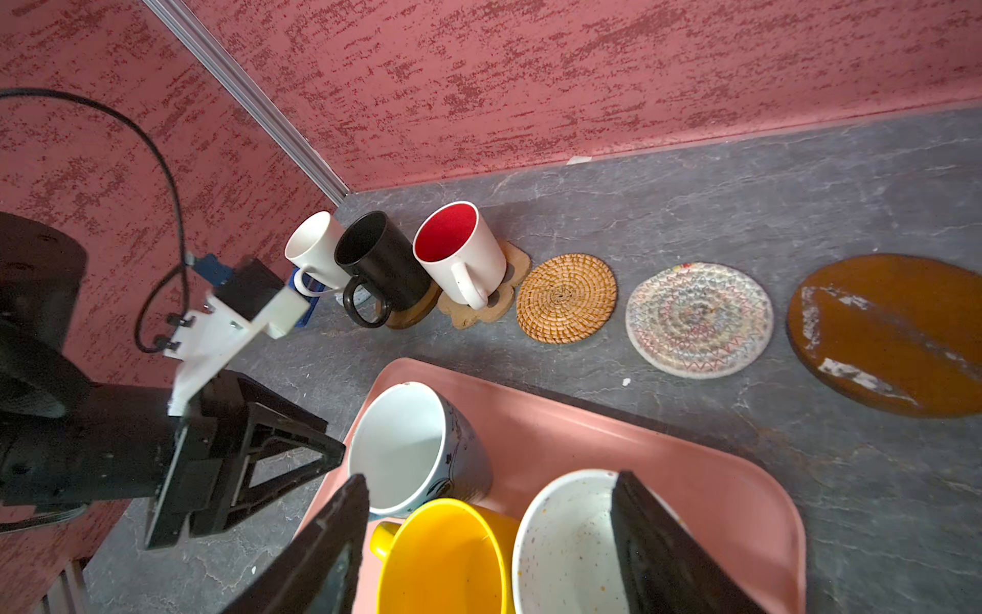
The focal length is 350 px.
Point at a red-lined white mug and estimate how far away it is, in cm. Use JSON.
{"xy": [458, 252], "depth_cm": 34.9}
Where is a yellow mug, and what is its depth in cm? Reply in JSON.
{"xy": [445, 553], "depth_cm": 23.5}
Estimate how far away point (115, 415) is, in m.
0.181
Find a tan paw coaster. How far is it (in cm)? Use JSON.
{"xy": [516, 263], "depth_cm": 42.2}
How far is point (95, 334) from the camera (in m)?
0.524
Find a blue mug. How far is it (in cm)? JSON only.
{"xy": [417, 453], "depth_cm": 27.6}
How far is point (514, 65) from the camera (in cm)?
43.2
